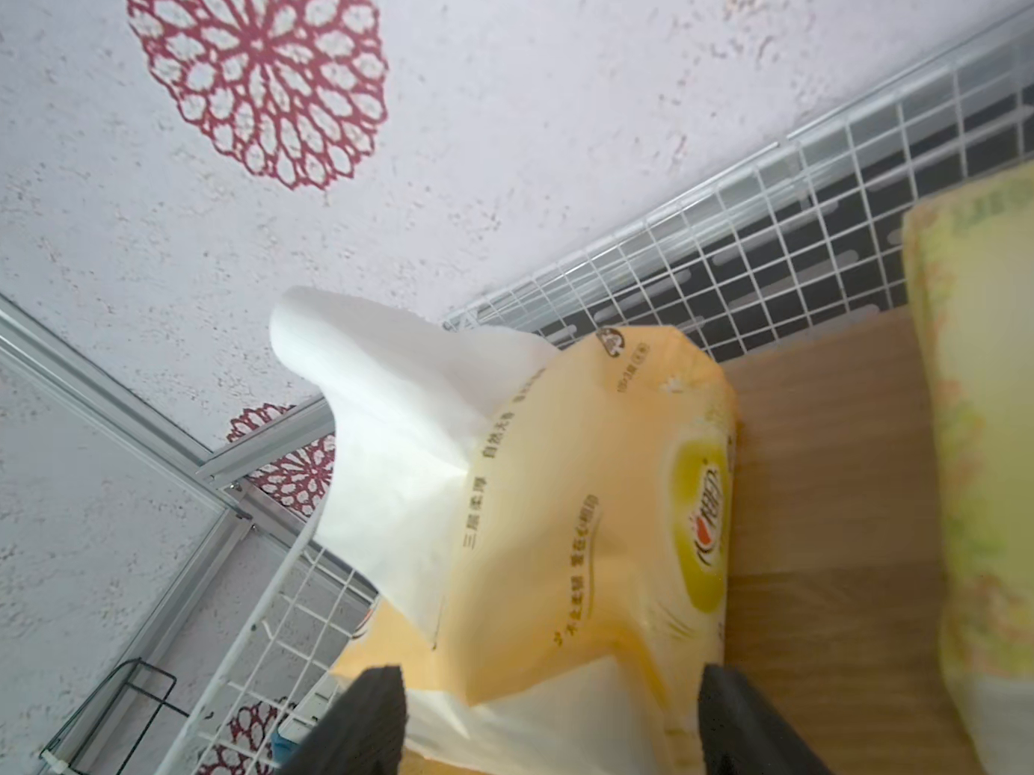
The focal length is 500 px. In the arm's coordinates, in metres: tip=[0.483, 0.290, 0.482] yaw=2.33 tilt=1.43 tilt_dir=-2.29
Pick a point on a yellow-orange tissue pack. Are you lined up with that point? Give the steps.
Yellow-orange tissue pack: pixel (528, 507)
Spot straight below the gripper: (605, 741)
Error right in the image: about 0.000 m
Error up in the image: about 0.037 m
Image right, in the arm's axes = (cos(yaw), sin(yaw)) = (cos(2.33), sin(2.33)) = (-0.688, 0.725)
Image up, in the arm's axes = (-sin(yaw), cos(yaw)) = (-0.725, -0.688)
Move = error right * image right + error up * image up = 0.000 * (-0.688, 0.725) + 0.037 * (-0.725, -0.688) = (-0.027, -0.025) m
Target = tip + move = (0.483, 0.290) + (-0.027, -0.025) = (0.456, 0.265) m
Length of the move = sqrt((-0.027)^2 + (-0.025)^2) = 0.037 m
Lined up (within 0.02 m)? 0.037 >= 0.02, so no
